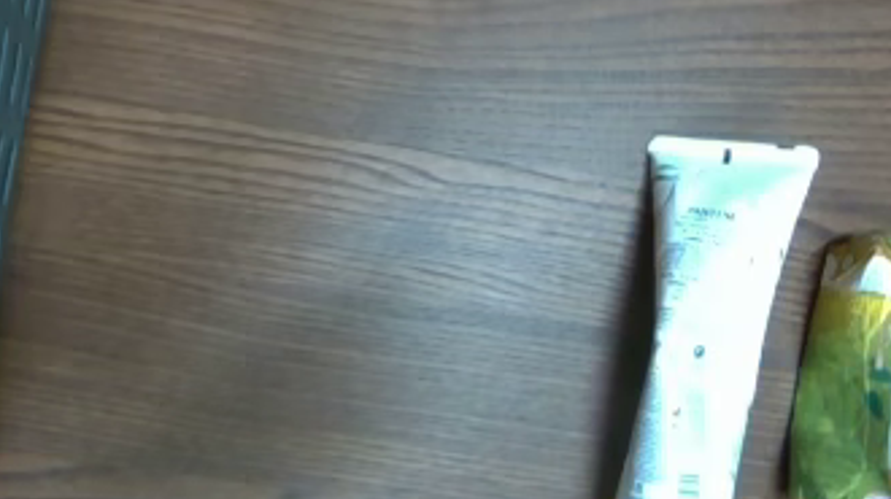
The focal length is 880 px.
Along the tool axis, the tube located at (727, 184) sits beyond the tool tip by twenty-eight centimetres.
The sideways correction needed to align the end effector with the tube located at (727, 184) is fourteen centimetres to the right.
